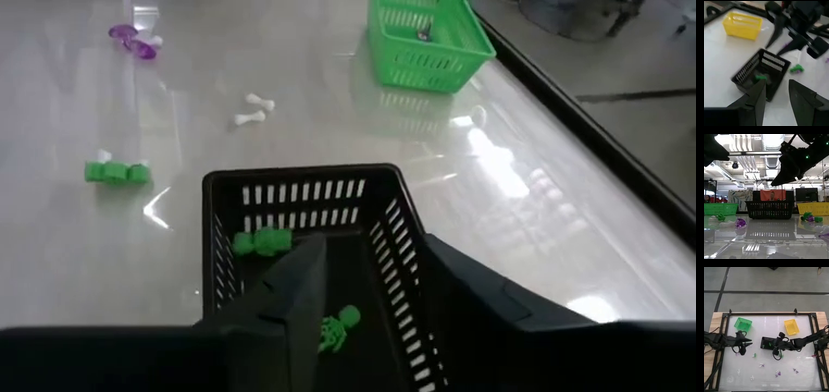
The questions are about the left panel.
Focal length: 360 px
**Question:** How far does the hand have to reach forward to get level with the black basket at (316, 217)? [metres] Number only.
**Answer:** 0.111

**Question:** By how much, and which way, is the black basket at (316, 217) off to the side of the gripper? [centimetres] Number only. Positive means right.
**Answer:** -3.0

